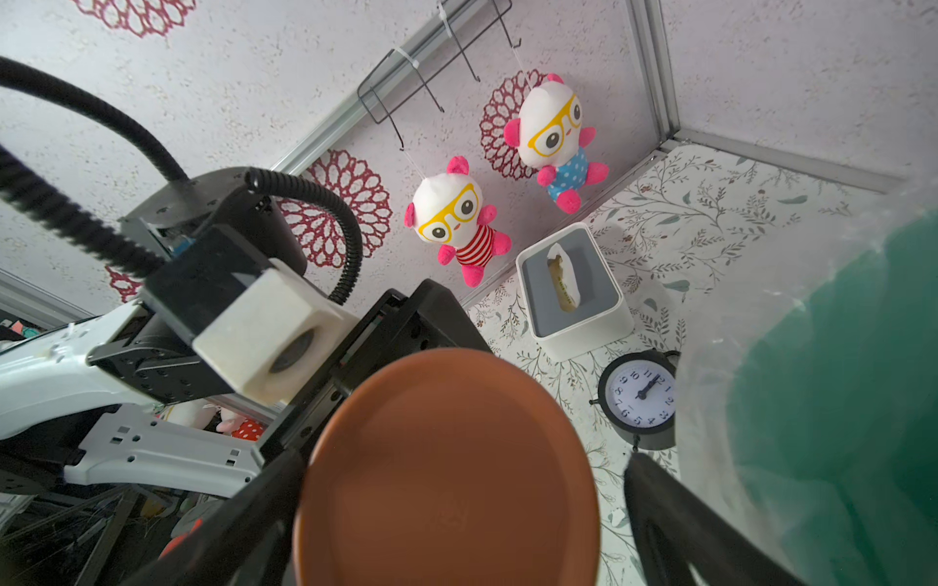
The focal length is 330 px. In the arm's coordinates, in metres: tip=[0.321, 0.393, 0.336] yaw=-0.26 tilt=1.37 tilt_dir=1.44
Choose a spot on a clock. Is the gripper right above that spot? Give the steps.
Clock: pixel (636, 381)
Spot straight below the gripper: (467, 473)
Gap right in the image ≈ 0.044 m
Gap up in the image ≈ 0.175 m
Image right, in the arm's axes = (cos(yaw), sin(yaw)) = (cos(-0.26), sin(-0.26)) = (0.966, -0.257)
Image up, in the arm's axes = (-sin(yaw), cos(yaw)) = (0.257, 0.966)
Move = gap right · image right + gap up · image up = 0.044 · (0.966, -0.257) + 0.175 · (0.257, 0.966) = (0.087, 0.158) m
Target = tip + move = (0.321, 0.393) + (0.087, 0.158) = (0.408, 0.551) m
Distance to move = √(0.087² + 0.158²) = 0.180 m
Lined up (within 0.02 m)? 0.180 ≥ 0.02, so no
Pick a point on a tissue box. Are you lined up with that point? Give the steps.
Tissue box: pixel (568, 334)
Spot straight below the gripper: (467, 473)
Gap right in the image ≈ -0.009 m, ignoring height (the point only appears right of the landing spot because of the viewpoint)
Gap up in the image ≈ 0.248 m
Image right, in the arm's axes = (cos(yaw), sin(yaw)) = (cos(-0.26), sin(-0.26)) = (0.966, -0.257)
Image up, in the arm's axes = (-sin(yaw), cos(yaw)) = (0.257, 0.966)
Move = gap right · image right + gap up · image up = -0.009 · (0.966, -0.257) + 0.248 · (0.257, 0.966) = (0.055, 0.242) m
Target = tip + move = (0.321, 0.393) + (0.055, 0.242) = (0.376, 0.635) m
Distance to move = √(0.055² + 0.242²) = 0.248 m
Lined up (within 0.02 m)? 0.248 ≥ 0.02, so no
